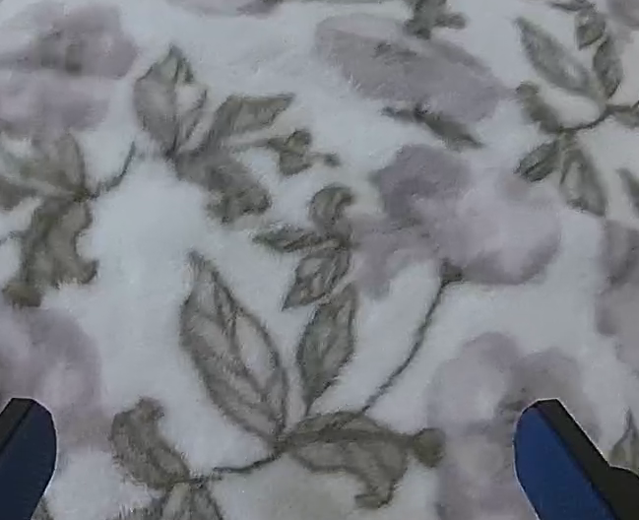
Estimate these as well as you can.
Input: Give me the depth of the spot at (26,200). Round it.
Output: ~18 cm
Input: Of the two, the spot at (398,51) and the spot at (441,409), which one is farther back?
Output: The spot at (398,51)
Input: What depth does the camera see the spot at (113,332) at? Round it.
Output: ~17 cm
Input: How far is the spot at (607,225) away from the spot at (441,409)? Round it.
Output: ~10 cm
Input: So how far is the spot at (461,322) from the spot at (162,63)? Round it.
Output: ~14 cm
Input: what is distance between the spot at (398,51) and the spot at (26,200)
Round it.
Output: ~15 cm
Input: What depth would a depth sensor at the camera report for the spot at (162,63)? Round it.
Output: ~21 cm
